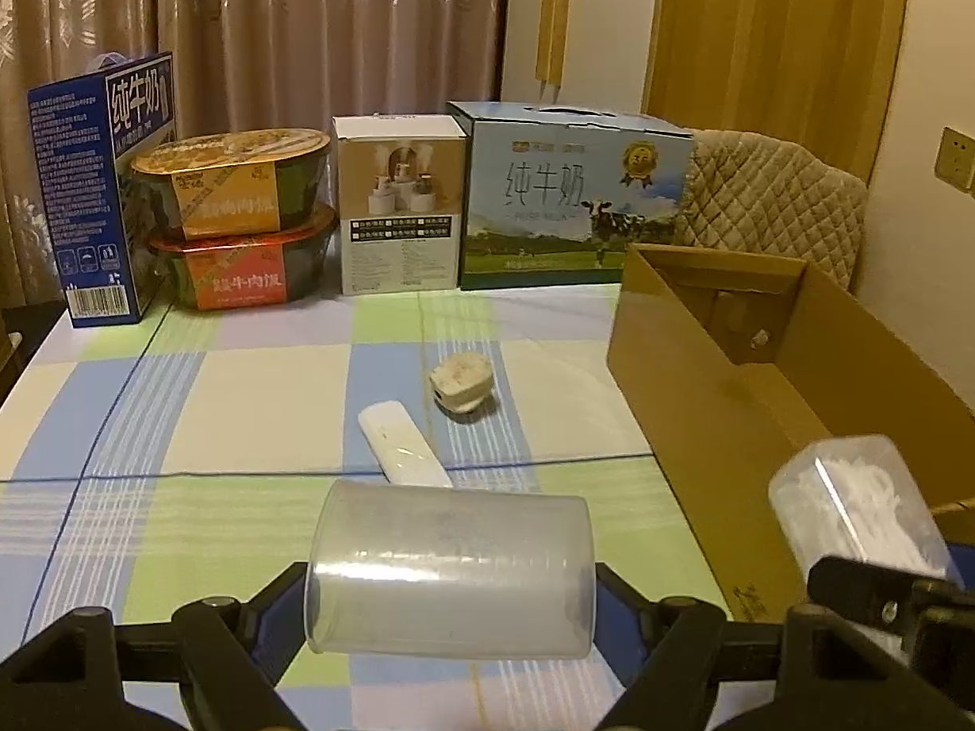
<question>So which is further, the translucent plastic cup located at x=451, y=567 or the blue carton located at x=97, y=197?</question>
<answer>The blue carton</answer>
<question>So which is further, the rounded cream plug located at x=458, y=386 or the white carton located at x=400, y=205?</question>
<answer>The white carton</answer>
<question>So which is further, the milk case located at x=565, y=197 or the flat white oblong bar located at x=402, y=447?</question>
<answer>The milk case</answer>
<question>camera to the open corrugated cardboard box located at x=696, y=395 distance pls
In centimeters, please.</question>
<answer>Approximately 38.5 centimeters</answer>
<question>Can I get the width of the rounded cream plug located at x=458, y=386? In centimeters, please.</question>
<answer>Approximately 5.3 centimeters</answer>
